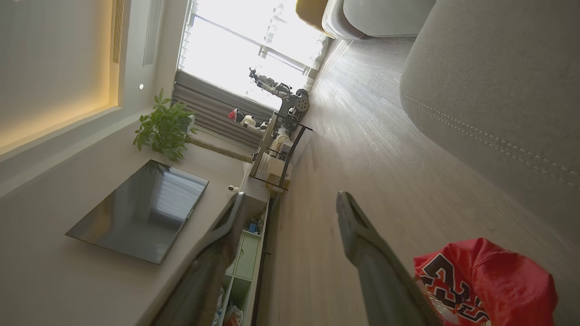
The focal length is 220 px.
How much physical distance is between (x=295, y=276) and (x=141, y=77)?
12.633 ft

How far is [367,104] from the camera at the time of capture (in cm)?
138.5

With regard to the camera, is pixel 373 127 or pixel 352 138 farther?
pixel 352 138

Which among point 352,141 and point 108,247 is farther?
point 108,247

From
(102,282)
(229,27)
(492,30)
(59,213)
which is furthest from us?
(229,27)

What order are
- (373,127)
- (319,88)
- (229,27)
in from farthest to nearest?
(229,27)
(319,88)
(373,127)

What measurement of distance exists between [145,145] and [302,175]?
2.589m

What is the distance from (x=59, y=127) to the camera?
248.7 cm

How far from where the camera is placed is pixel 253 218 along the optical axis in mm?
2576

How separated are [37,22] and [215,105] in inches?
92.65

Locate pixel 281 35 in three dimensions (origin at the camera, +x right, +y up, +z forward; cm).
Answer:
(-11.6, 206.1, 365.7)

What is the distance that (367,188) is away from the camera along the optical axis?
3.384 ft

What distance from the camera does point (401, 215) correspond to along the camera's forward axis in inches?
29.96

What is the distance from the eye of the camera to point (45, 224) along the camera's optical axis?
1.966 metres

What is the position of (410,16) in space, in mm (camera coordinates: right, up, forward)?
(379, 456, 691)

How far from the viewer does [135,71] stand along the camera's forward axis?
11.160 feet

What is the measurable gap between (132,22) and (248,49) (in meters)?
1.637

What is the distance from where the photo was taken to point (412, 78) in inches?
14.79

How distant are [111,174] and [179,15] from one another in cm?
266.2

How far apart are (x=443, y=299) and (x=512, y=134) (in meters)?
0.302

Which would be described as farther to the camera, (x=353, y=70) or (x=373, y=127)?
(x=353, y=70)

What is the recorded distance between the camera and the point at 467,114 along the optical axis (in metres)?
0.278

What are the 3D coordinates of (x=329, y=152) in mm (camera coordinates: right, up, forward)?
(310, 74, 1721)
